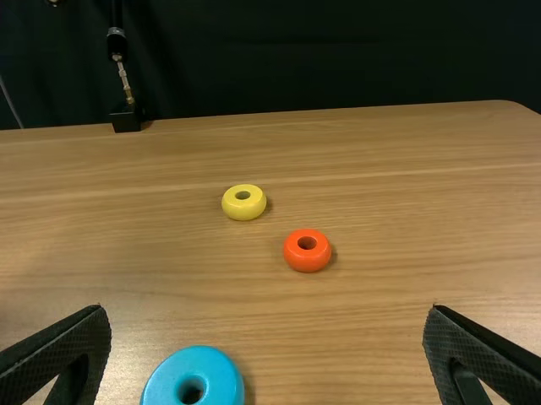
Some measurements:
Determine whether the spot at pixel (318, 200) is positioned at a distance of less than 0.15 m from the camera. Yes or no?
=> No
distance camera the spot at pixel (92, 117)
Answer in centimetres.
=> 72.4 cm
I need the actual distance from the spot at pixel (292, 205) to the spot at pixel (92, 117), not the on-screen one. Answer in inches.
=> 22.7 in
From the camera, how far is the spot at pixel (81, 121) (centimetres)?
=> 73.0 cm
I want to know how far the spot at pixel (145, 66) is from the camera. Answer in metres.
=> 0.669 m
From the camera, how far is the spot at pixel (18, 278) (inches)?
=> 12.1 in
